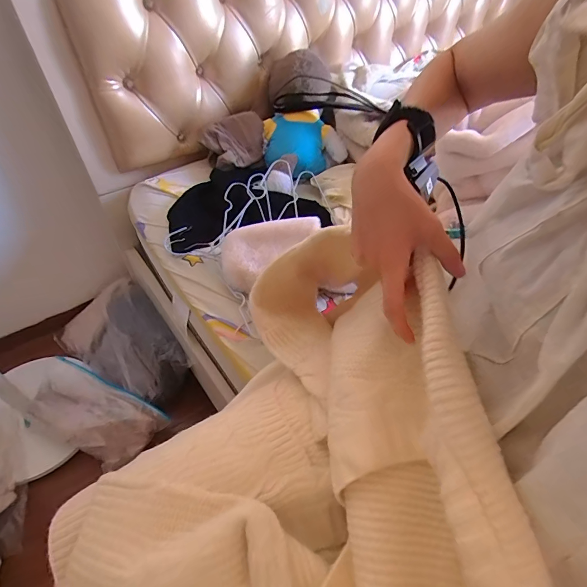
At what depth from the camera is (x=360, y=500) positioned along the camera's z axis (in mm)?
302

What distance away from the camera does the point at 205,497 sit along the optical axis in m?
0.35

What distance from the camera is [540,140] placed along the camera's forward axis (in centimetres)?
18.6

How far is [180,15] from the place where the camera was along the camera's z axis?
0.77 m

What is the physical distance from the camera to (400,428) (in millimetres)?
316

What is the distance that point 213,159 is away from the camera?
0.86 meters

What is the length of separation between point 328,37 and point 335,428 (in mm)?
1055

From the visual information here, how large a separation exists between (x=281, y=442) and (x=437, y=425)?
0.613ft

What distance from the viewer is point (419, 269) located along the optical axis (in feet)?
1.05

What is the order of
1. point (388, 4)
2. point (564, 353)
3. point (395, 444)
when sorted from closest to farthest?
1. point (564, 353)
2. point (395, 444)
3. point (388, 4)

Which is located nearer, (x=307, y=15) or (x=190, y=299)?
(x=190, y=299)

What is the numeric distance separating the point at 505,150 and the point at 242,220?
472 millimetres

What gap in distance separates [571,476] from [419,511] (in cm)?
13.0

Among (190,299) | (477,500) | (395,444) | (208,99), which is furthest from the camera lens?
(208,99)

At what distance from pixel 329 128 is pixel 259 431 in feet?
2.36

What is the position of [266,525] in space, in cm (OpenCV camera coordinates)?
(-2.4, 21.0, 32.0)

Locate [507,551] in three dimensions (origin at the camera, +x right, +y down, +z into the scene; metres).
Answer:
(0.127, 0.153, 0.210)

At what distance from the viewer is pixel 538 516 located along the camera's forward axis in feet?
0.75

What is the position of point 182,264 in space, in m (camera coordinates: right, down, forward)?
(-0.212, -0.055, 0.674)

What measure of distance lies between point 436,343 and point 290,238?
379 mm

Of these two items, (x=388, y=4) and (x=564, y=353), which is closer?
(x=564, y=353)

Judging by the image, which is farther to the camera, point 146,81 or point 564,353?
point 146,81

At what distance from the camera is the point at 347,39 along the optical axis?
1009mm
